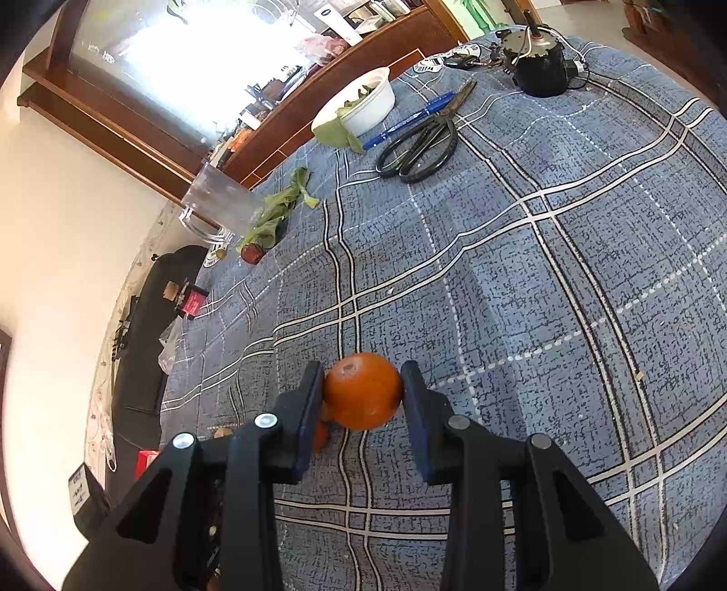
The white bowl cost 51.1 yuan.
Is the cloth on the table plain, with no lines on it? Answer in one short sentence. No, the cloth has a pattern of crossing lines.
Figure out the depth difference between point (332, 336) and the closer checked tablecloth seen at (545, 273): 89 mm
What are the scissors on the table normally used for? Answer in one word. Cutting
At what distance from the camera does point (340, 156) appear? 367 mm
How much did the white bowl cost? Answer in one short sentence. The white bowl cost 51.1 yuan.
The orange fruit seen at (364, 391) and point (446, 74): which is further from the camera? Point (446, 74)
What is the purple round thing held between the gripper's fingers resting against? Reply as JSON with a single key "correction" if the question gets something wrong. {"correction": "The round thing held between the gripper's fingers is orange, not purple."}
